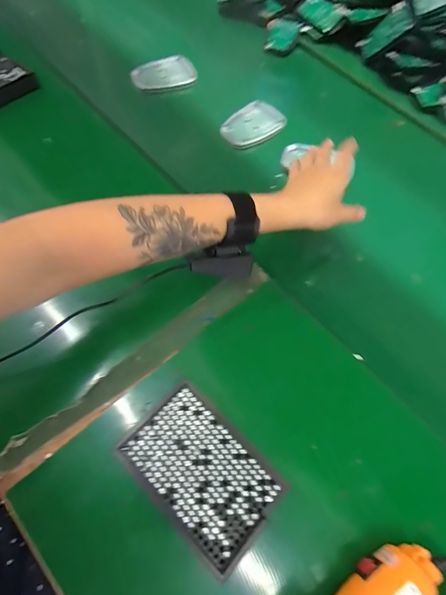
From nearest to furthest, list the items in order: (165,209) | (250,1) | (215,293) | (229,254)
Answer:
(165,209) → (229,254) → (215,293) → (250,1)

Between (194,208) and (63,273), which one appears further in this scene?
(194,208)

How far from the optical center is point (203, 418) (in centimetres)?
30.8

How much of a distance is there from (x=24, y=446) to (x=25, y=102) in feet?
1.679

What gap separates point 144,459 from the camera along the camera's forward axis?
0.287 metres

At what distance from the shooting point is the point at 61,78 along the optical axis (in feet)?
1.665

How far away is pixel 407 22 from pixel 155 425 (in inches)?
28.68

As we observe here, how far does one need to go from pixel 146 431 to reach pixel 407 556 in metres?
0.239

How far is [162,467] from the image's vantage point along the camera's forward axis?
285mm

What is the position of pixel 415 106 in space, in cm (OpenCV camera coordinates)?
(32.9, -32.6, 54.8)

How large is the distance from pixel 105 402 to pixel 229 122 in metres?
0.449

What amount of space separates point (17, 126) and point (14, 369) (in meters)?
0.407

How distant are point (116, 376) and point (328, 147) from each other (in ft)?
1.199

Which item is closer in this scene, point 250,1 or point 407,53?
point 407,53

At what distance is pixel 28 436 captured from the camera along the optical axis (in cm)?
29.6

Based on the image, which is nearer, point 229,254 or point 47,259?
point 47,259

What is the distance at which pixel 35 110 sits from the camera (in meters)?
0.524

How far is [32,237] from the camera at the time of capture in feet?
0.750

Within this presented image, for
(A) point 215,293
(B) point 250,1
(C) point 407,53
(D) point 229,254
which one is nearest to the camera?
(D) point 229,254

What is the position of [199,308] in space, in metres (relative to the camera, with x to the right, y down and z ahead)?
(-0.027, 0.013, 0.375)

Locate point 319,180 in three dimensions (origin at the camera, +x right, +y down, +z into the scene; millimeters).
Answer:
(103, -125, 344)

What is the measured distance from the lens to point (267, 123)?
52.1cm

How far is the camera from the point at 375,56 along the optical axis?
22.72 inches
